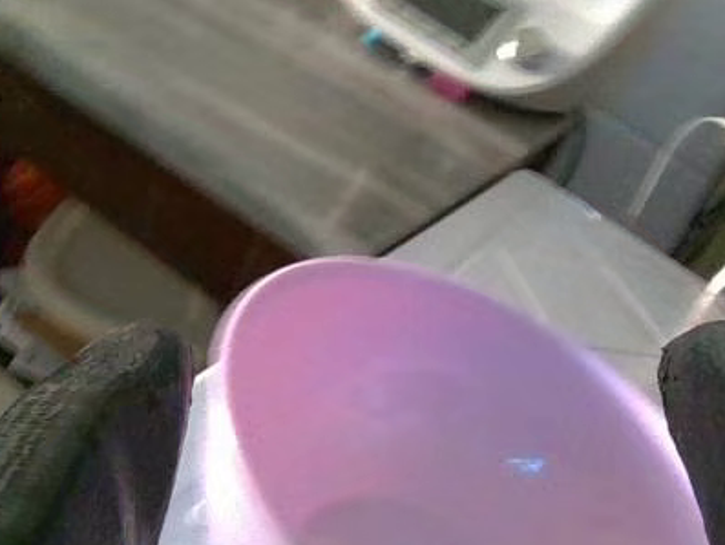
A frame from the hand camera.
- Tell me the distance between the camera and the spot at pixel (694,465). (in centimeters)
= 9.0
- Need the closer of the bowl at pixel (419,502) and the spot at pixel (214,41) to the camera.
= bowl at pixel (419,502)
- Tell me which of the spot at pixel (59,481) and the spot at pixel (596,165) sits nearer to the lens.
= spot at pixel (59,481)
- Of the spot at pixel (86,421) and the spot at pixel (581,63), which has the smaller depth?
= spot at pixel (86,421)
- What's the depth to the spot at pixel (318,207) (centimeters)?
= 36.7
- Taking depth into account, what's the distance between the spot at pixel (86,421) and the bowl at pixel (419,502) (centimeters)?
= 14.7
